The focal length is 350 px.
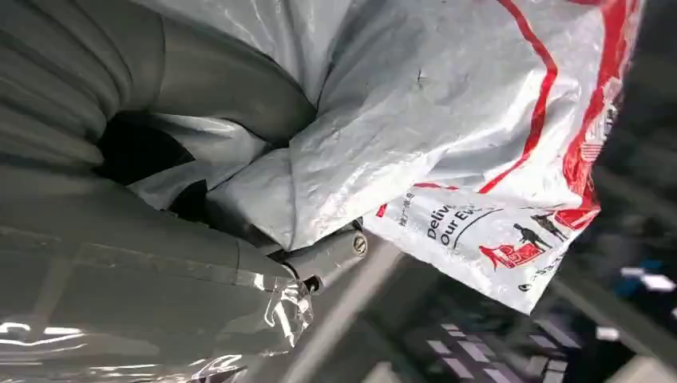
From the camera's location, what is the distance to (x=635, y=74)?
7.043ft

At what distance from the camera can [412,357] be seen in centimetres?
295.2

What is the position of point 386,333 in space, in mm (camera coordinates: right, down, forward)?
(415, 1247, 3064)

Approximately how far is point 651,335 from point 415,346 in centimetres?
161.4

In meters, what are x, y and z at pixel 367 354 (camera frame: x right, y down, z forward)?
(0.250, 1.422, 3.041)

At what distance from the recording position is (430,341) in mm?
2918

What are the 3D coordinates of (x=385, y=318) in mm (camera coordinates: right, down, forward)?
(422, 1150, 3173)

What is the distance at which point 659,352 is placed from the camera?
1.91 m

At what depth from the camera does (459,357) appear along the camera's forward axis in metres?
2.76

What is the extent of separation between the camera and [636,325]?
1976 mm

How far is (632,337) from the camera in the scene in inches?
77.47

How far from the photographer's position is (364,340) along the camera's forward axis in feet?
10.10

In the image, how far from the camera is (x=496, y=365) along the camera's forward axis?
259.0 cm
